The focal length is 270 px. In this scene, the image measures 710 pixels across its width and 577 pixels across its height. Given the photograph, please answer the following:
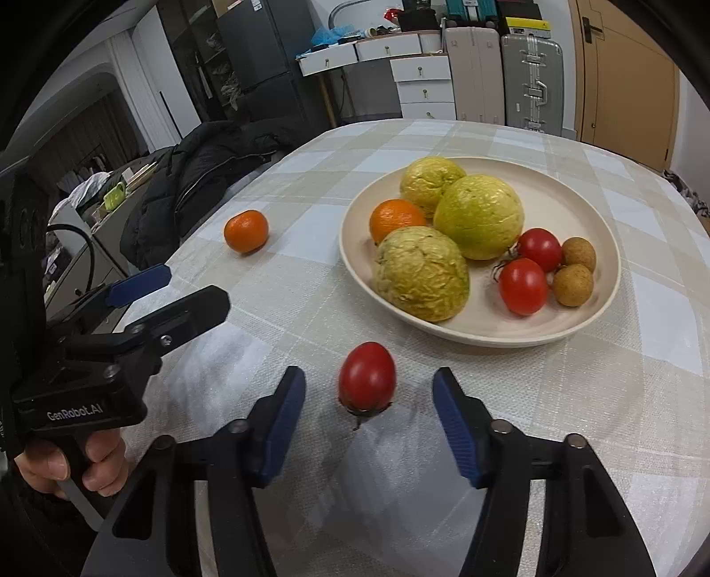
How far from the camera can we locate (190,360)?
0.177 metres

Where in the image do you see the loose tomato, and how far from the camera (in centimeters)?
(367, 377), 11.9 centimeters

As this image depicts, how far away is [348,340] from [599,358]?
0.157 metres

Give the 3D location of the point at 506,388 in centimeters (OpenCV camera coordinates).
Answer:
(7.2, 4.2, 12.4)

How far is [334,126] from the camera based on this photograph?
7.237 ft

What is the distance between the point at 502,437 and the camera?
0.223 feet

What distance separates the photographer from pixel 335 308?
0.587 ft

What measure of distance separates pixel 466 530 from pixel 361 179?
323mm

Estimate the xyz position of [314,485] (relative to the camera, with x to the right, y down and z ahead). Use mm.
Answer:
(-26, 89, 112)

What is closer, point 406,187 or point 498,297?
point 498,297

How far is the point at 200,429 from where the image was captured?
140 mm

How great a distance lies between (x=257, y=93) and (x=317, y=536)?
2991mm

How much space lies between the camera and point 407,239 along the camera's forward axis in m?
0.127

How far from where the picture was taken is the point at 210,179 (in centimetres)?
56.0

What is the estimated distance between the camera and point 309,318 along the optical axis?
0.178m

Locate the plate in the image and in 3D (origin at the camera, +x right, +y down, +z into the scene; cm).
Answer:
(479,339), at (4.9, 1.4, 11.4)

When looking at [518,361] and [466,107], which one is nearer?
[518,361]

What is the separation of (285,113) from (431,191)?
2575 mm

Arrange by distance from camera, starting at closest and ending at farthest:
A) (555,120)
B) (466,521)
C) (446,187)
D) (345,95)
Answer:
1. (466,521)
2. (446,187)
3. (555,120)
4. (345,95)
